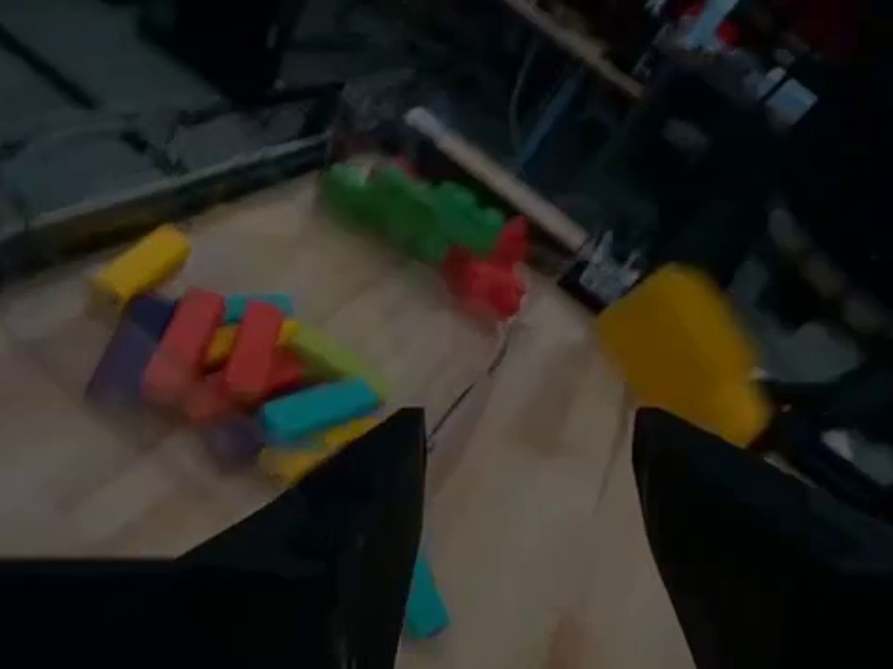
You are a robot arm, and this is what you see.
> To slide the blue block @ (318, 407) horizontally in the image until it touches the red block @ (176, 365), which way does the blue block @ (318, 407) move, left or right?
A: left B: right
A
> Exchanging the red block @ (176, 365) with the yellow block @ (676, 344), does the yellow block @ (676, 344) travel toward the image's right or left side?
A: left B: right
A
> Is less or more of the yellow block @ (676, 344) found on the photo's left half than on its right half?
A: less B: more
A
